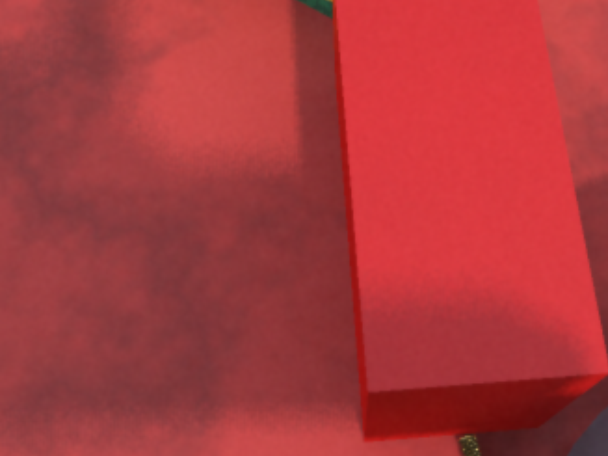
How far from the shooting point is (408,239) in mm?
132

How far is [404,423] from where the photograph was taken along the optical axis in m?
0.153

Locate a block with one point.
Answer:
[456,185]

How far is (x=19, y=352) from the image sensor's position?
0.184 meters

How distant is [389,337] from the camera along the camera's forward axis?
0.413 ft

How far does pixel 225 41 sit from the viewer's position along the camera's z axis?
211 millimetres

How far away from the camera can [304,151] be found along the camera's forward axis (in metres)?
0.198

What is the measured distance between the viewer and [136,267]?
190mm

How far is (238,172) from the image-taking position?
0.197 m

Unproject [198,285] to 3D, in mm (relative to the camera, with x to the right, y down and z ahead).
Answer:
(-23, 13, 187)
